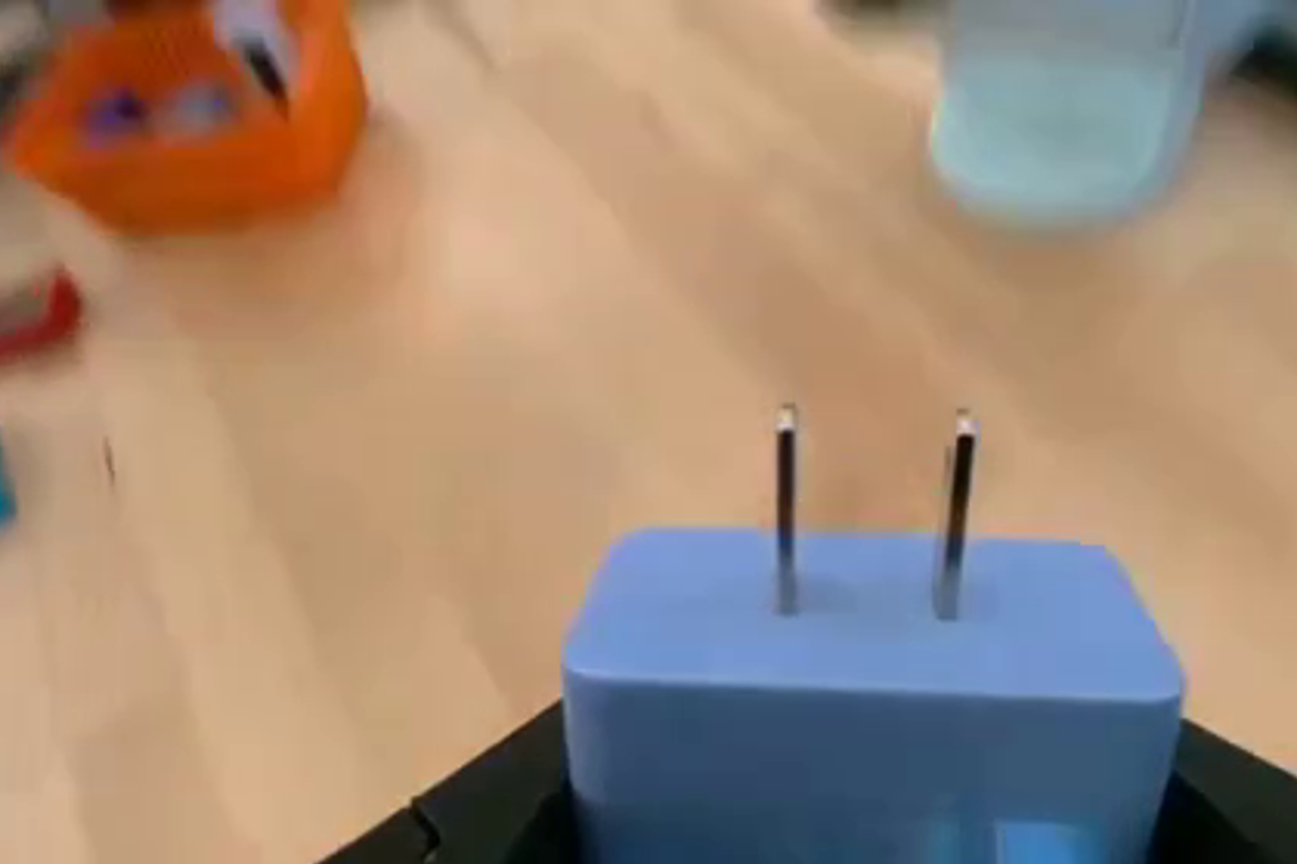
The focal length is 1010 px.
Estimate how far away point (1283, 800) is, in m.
0.075
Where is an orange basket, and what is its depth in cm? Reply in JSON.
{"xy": [156, 184], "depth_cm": 47.2}
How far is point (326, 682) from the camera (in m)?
0.344
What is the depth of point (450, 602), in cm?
35.2
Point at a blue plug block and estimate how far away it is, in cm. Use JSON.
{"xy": [871, 775], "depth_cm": 7.4}
